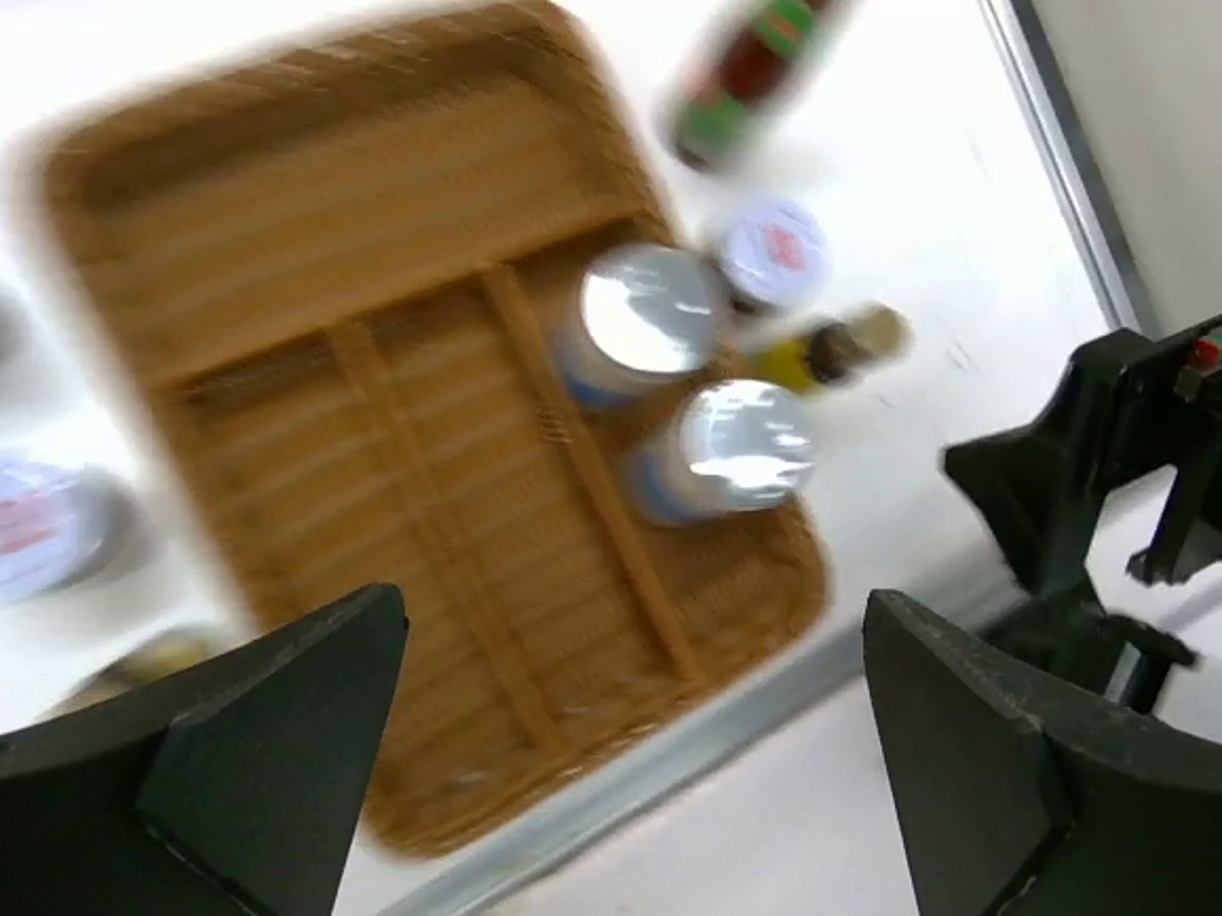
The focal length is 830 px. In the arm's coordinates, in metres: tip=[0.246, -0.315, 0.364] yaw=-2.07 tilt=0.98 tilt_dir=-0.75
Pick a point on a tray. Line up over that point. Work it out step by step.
Tray: at (317, 423)
Where the gripper would land: (442, 566)
Gap right in the image: about -0.068 m
Gap up in the image: about 0.079 m
Image right, in the arm's axes = (cos(yaw), sin(yaw)) = (cos(-2.07), sin(-2.07)) = (-0.479, -0.878)
Image up, in the arm's axes = (-sin(yaw), cos(yaw)) = (0.878, -0.479)
Move = gap right * image right + gap up * image up = -0.068 * (-0.479, -0.878) + 0.079 * (0.878, -0.479) = (0.102, 0.022) m
Target = tip + move = (0.246, -0.315) + (0.102, 0.022) = (0.348, -0.293) m
Length of the move = sqrt(0.102^2 + 0.022^2) = 0.104 m
Already lined up (within 0.02 m)? 0.104 >= 0.02, so no
